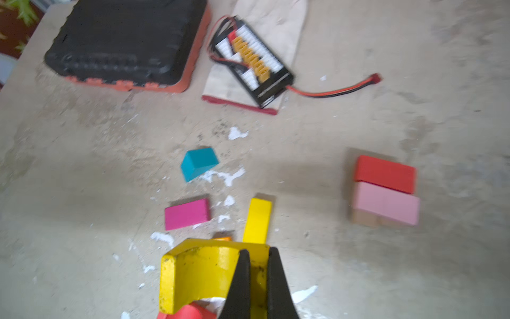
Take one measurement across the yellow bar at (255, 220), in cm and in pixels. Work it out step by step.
Physical span: about 2.8 cm
Edges: (247, 219), (268, 223)
Span in pixels = sqrt((268 - 247)^2 + (223 - 219)^2) = 21 px
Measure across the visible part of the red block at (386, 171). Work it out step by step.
Physical span: about 3.0 cm
Edges: (383, 186), (389, 161)
Span in pixels = sqrt((389 - 383)^2 + (186 - 161)^2) = 26 px
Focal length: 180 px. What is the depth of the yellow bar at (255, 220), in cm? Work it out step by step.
Depth = focal length * physical span / span in pixels = 180 * 2.8 / 21 = 24.0 cm
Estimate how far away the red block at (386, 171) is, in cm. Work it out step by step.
Depth = focal length * physical span / span in pixels = 180 * 3.0 / 26 = 20.8 cm
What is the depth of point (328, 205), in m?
0.23
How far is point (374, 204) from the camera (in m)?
0.20
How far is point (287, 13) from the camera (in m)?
0.32
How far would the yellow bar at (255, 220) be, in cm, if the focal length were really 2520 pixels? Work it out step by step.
Depth = focal length * physical span / span in pixels = 2520 * 2.8 / 21 = 336.0 cm
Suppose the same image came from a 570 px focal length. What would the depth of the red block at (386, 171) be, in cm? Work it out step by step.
Depth = focal length * physical span / span in pixels = 570 * 3.0 / 26 = 65.8 cm
